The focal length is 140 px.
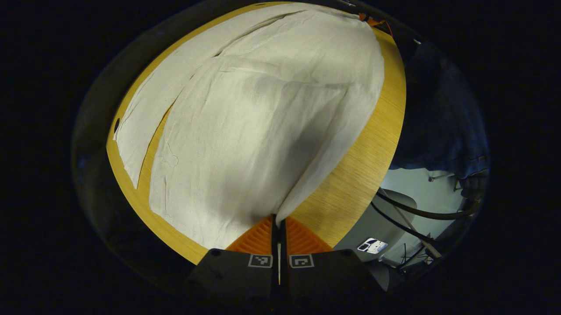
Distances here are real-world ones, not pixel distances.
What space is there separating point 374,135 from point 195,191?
213mm

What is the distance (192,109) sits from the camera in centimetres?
14.0

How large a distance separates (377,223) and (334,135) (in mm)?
461

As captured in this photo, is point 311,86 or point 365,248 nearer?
point 311,86

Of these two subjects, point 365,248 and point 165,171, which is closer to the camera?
point 165,171

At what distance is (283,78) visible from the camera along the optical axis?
0.13 m

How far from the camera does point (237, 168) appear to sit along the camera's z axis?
0.13 metres

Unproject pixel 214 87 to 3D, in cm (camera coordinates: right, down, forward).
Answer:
(-8.0, -10.0, 13.6)

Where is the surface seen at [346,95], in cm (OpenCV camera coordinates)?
(6.8, -7.7, 12.0)

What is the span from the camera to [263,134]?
0.13 meters

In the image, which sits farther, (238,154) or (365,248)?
(365,248)

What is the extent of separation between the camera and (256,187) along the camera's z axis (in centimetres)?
13.3

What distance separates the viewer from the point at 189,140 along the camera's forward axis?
14.1 cm

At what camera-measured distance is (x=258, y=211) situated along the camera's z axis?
0.14m

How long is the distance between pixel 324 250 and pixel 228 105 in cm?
17.3

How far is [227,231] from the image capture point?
0.14 meters

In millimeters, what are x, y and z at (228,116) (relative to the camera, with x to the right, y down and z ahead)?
(-55, -52, 134)

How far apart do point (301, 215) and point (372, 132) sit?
0.12 meters

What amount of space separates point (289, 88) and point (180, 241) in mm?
300

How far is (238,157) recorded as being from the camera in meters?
0.13

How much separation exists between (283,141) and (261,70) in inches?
3.95
